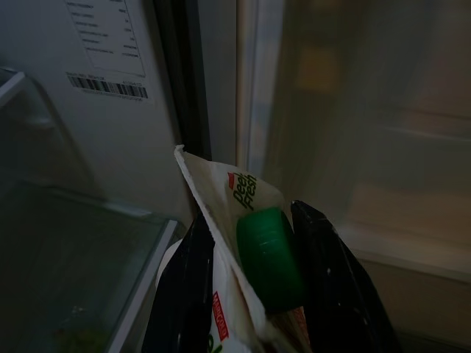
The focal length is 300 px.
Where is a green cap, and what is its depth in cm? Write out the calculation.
Pixel: (268, 253)
Edge pixels: (257, 211), (284, 311)
Apparent span = √((284 − 257)² + (311 − 211)²) = 104 px
Real span ≈ 2.8 cm
Depth = focal length × real span / apparent span = 300 × 2.8 / 104 = 8.1 cm
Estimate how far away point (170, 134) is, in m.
0.324
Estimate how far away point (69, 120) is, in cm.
34.3
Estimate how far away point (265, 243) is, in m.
0.078
